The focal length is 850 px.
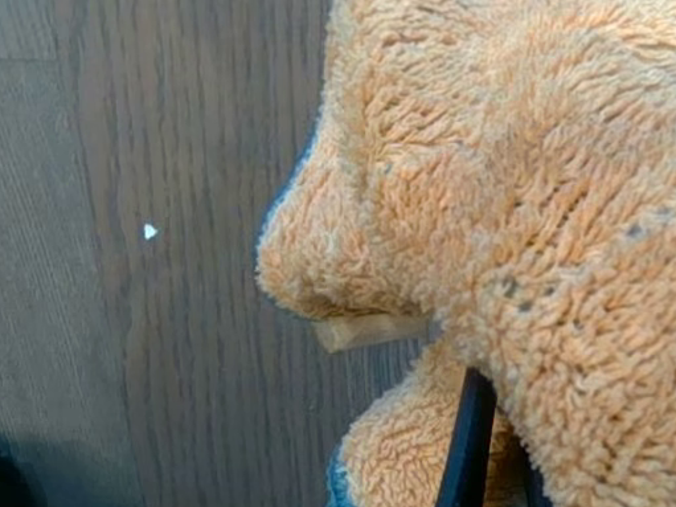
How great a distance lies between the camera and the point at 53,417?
509 mm

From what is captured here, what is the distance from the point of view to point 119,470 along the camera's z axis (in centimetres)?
51.2

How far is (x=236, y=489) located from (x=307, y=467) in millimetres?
46

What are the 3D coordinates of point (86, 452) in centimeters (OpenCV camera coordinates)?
(-14.0, 11.4, 51.2)

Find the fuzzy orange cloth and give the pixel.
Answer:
[593, 150]

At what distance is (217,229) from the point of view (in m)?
0.447

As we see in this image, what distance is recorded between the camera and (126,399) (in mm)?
494

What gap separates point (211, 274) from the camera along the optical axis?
1.497ft

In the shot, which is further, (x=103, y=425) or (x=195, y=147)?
(x=103, y=425)

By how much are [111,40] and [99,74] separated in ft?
0.058

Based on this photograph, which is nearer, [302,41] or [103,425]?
[302,41]

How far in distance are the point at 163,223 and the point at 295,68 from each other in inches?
4.14

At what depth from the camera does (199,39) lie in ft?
1.365

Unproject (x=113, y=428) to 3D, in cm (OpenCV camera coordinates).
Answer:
(-12.3, 9.9, 50.3)

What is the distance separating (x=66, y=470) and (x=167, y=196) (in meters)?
0.184

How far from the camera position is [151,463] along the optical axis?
0.506 metres

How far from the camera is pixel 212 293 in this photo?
46.0 centimetres
